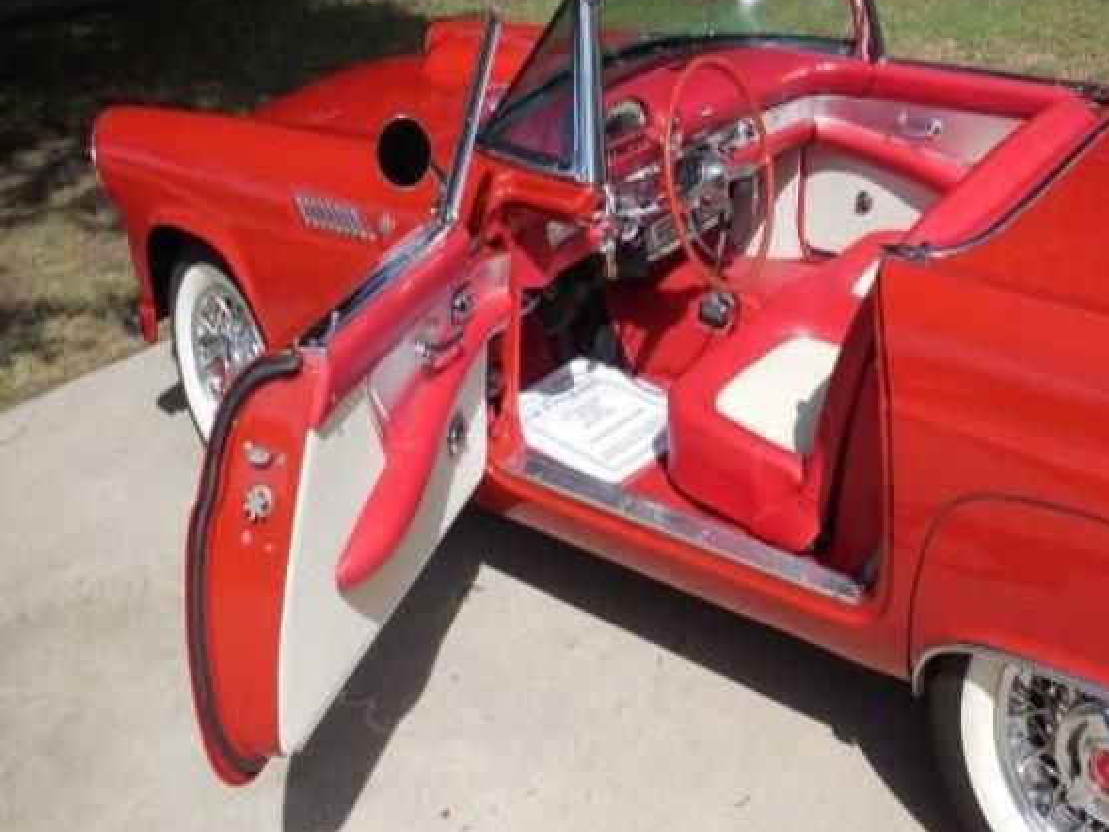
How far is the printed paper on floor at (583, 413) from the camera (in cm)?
314.1
